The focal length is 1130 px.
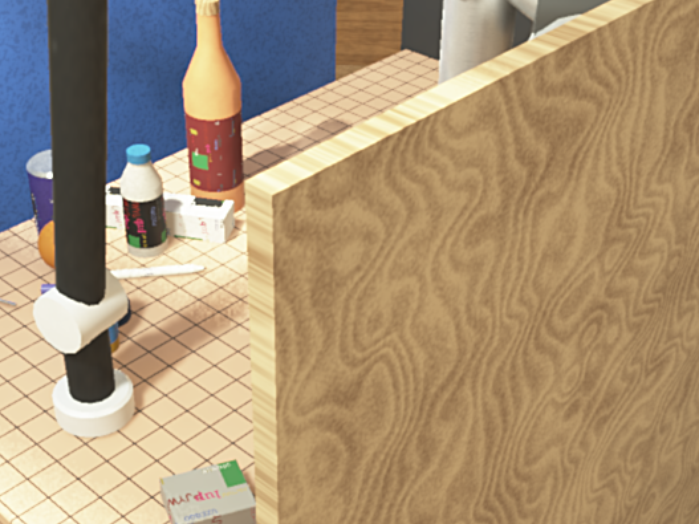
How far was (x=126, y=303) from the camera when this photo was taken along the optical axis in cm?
114.9

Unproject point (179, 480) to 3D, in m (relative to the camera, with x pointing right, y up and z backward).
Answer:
(-0.167, -0.215, -1.097)

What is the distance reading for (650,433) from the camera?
1.176 m

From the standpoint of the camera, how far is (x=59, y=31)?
3.033 feet

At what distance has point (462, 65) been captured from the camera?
1234mm

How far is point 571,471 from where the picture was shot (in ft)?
3.438

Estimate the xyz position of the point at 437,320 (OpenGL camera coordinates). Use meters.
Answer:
(0.057, -0.038, -0.745)

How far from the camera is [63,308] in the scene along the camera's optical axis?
3.587ft

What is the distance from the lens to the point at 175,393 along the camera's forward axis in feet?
4.099

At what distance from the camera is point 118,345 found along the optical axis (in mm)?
1313

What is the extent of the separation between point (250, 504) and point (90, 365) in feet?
0.745

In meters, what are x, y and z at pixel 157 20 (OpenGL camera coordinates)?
(-0.313, 0.394, -1.833)

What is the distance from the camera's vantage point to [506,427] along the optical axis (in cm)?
89.8

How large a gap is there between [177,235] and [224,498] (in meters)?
0.522

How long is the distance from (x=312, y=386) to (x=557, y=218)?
25.2 centimetres

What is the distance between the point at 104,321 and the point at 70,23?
0.331 meters
